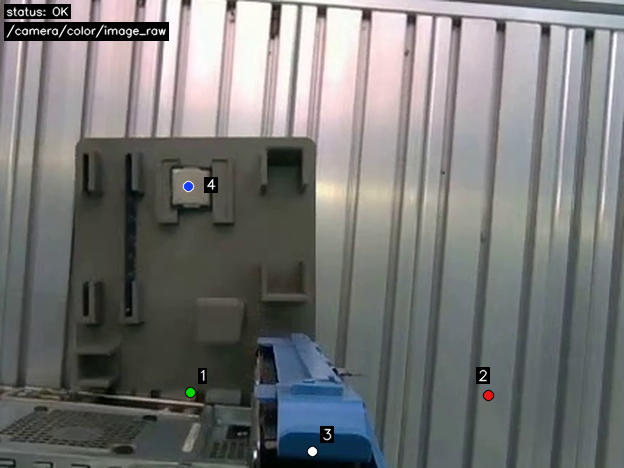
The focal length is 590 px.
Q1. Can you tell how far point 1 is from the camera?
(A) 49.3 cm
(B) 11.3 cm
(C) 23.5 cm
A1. A

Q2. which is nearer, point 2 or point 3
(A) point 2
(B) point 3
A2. B

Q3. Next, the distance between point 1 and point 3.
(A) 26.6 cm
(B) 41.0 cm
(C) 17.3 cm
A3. B

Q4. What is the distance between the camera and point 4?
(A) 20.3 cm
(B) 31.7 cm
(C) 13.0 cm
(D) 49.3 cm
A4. D

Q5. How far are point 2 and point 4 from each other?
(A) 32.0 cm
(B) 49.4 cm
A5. A

